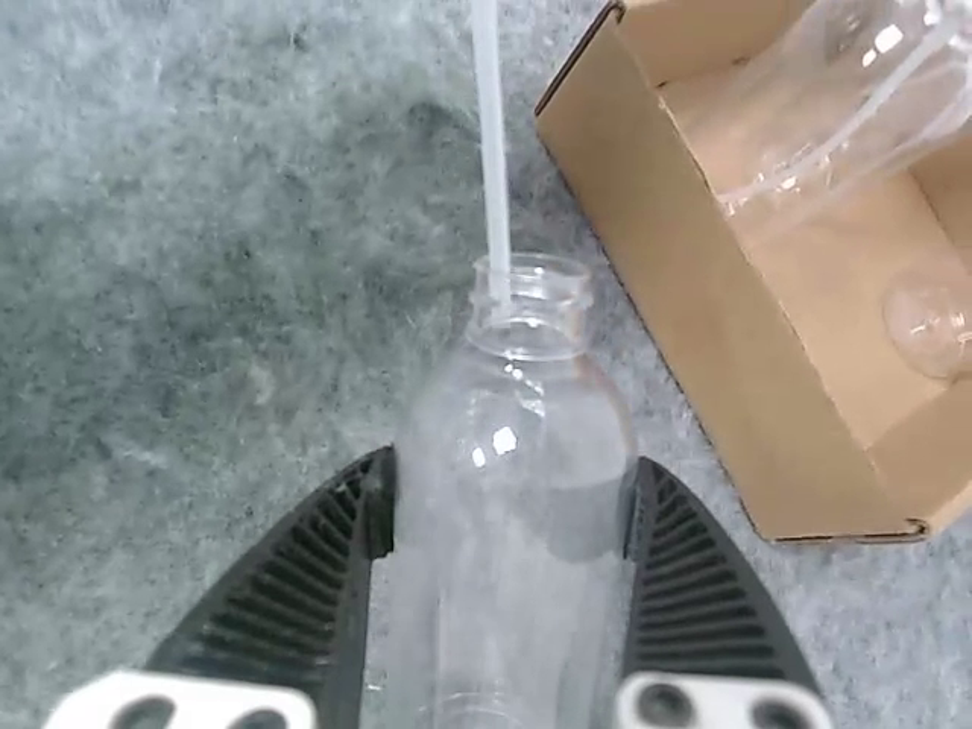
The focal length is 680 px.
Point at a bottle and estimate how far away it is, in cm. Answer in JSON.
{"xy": [514, 447], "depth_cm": 12.5}
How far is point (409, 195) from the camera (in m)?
0.200
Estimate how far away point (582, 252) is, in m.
0.214
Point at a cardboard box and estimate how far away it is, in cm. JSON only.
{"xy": [842, 444], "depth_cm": 17.4}
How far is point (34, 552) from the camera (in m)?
0.148
